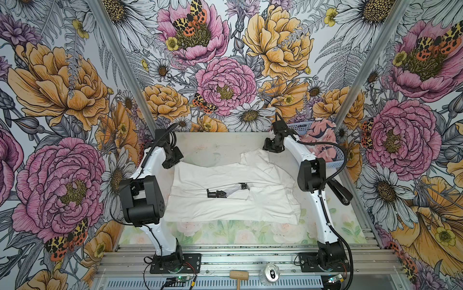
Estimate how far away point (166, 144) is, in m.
0.696
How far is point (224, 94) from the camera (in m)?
1.054
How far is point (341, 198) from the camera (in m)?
0.934
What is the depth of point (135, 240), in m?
0.815
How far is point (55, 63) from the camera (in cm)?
57.2
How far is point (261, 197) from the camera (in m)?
0.941
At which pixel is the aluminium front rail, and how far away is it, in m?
(123, 261), 0.781 m
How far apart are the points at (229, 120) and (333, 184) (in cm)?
70.7
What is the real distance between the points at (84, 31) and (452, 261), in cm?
147.7
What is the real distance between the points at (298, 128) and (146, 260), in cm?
108.4
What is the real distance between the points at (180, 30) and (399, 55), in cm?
92.9
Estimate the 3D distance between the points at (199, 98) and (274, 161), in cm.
57.8
